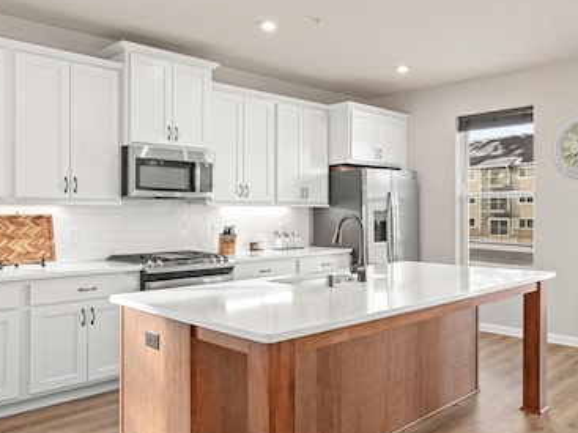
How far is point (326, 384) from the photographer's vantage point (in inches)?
101

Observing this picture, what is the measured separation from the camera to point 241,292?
2.61m

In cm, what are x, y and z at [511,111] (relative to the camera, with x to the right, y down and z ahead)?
(219, -104, 537)

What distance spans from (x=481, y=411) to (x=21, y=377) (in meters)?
2.80

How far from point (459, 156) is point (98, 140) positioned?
3.60 m

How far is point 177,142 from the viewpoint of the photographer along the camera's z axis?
175 inches

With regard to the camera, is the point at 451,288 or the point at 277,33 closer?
the point at 451,288

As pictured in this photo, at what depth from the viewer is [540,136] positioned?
5.11m

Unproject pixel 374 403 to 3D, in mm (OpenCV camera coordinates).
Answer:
(444, 974, 2821)

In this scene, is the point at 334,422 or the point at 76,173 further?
the point at 76,173

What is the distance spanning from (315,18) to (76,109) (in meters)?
1.79

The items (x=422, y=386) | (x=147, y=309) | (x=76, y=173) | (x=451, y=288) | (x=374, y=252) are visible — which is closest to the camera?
(x=147, y=309)

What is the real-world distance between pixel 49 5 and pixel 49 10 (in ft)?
0.29

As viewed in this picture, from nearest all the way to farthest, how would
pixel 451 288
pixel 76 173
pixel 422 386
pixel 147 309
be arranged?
pixel 147 309 < pixel 451 288 < pixel 422 386 < pixel 76 173

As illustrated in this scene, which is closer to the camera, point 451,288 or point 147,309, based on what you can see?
point 147,309

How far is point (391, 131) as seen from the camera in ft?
19.9

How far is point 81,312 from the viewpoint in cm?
367

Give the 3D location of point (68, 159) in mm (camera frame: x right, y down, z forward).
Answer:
(-1504, -385, 3955)

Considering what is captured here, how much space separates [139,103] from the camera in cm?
423

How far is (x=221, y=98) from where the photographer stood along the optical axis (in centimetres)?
493

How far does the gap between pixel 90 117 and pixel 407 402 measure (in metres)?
2.88

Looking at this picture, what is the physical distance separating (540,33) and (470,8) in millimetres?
851

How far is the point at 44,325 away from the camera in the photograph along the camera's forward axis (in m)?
3.52
